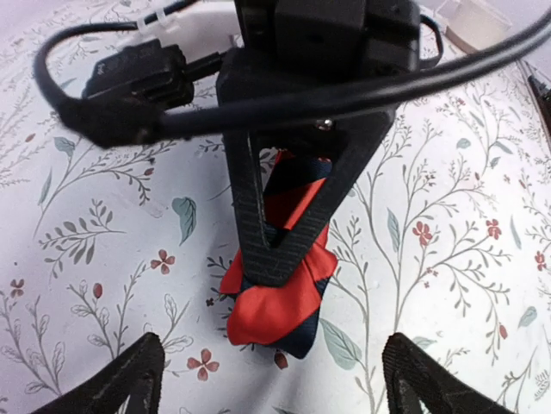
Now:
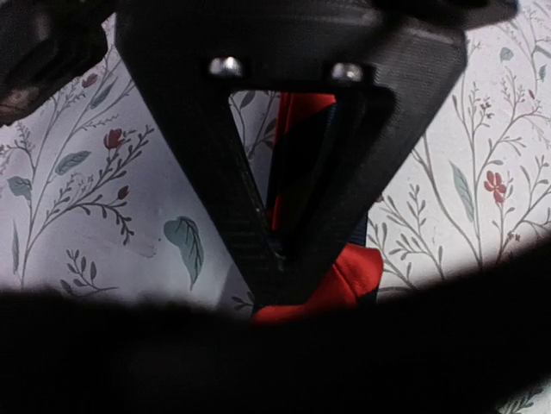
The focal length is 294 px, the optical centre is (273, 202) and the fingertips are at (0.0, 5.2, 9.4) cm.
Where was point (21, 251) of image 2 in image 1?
[51, 190]
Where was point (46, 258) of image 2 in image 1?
[71, 200]
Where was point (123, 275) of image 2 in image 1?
[132, 225]
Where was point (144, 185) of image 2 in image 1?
[165, 170]
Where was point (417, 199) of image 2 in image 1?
[355, 226]
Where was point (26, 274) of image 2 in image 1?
[49, 207]
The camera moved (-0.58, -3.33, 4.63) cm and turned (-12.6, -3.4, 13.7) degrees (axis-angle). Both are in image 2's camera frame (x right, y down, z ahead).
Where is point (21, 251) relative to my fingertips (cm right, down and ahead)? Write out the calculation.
Match in image 1: (51, 190)
Lens distortion: noticeable, but triangulation still works here
Corrected for the turn = (51, 190) rotated by (12.6, 3.4, -13.7) degrees = (70, 177)
Disparity in y = 177 − 251 = -74 px
Pixels from centre = 177 − 202 = -25 px
Depth = (focal length × move down − pixels from centre × move ahead) / disparity = (294 × (-3.33) − (-25) × 4.63) / (-74) = (-979.02 − (-115.75)) / (-74) = -863.27 / (-74) = 11.7 cm
Right of the camera ≈ -13.6 cm
Down from the camera ≈ 2.6 cm
Offset = (right, down, depth) − fingertips = (-13.6, 2.6, 11.7) − (0.0, 5.2, 9.4) = (-13.6, -2.6, 2.3) cm
Between the fingers? no
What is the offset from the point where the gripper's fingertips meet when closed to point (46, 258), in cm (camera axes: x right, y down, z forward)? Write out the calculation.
Match in image 1: (71, 200)
Lens distortion: noticeable, but triangulation still works here
Corrected for the turn = (71, 200) rotated by (12.6, 3.4, -13.7) degrees = (92, 181)
Disparity in y = 181 − 258 = -77 px
Pixels from centre = 181 − 202 = -21 px
Depth = (focal length × move down − pixels from centre × move ahead) / disparity = (294 × (-3.33) − (-21) × 4.63) / (-77) = (-979.02 − (-97.23)) / (-77) = -881.79 / (-77) = 11.5 cm
Right of the camera ≈ -11.4 cm
Down from the camera ≈ 2.8 cm
Offset = (right, down, depth) − fingertips = (-11.4, 2.8, 11.5) − (0.0, 5.2, 9.4) = (-11.4, -2.4, 2.1) cm
Between the fingers? no
